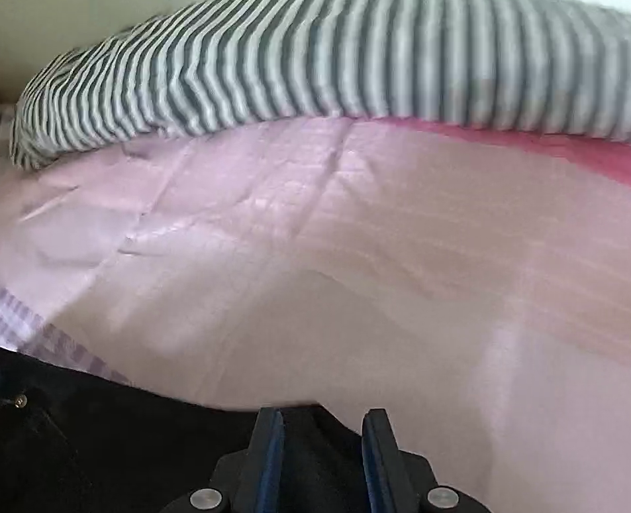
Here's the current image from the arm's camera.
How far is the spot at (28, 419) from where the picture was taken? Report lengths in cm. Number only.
18.1
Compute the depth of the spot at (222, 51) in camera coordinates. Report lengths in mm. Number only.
297
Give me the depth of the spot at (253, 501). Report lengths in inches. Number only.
2.8
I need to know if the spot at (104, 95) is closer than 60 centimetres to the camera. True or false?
True
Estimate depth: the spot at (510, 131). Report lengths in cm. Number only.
27.0
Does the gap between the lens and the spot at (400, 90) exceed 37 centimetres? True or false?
False
